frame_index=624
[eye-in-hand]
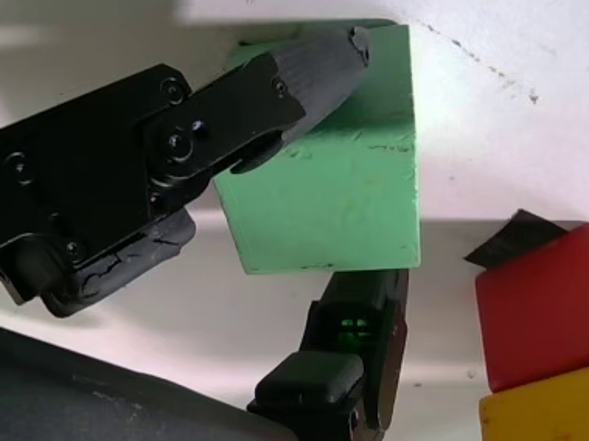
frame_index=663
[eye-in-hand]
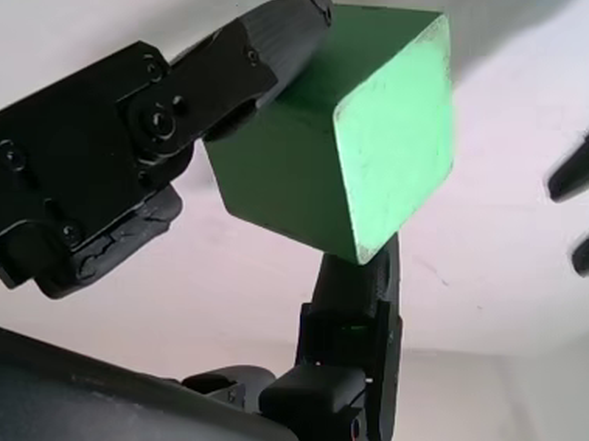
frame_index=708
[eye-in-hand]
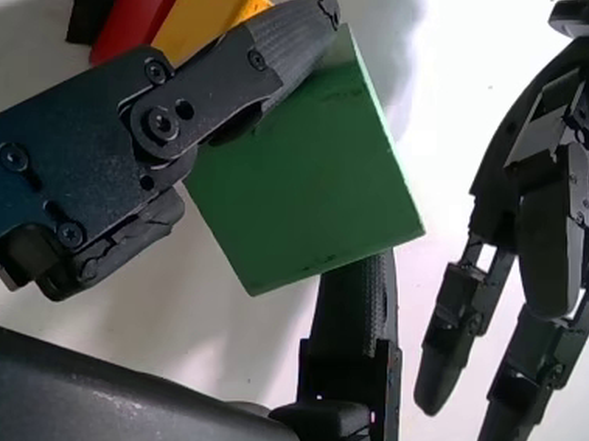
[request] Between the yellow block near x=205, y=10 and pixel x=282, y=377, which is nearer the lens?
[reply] yellow block near x=205, y=10
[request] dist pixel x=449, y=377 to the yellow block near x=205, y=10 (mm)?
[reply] 242
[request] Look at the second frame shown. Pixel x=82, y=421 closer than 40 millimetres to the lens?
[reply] no
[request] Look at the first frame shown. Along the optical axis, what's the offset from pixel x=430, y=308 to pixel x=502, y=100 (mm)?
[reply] -72
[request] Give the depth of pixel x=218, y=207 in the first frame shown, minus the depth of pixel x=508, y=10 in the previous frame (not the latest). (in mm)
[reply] -138
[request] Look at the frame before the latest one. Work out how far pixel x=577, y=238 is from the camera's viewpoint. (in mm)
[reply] 607
